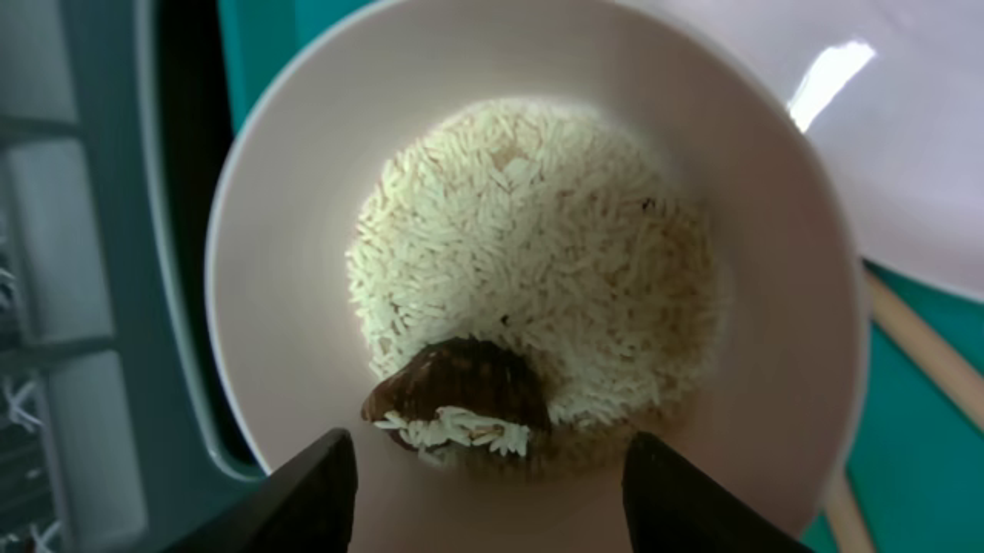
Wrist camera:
Input: From the jaws, how far left or right is the teal tray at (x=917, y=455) in inches? A rough figure will do. Format: JSON Use signs: + is right.
Output: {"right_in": 4}
Input: I want to know how far the teal tray is from the camera. [inches] A rough figure will do. Format: JSON
Output: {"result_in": 4}
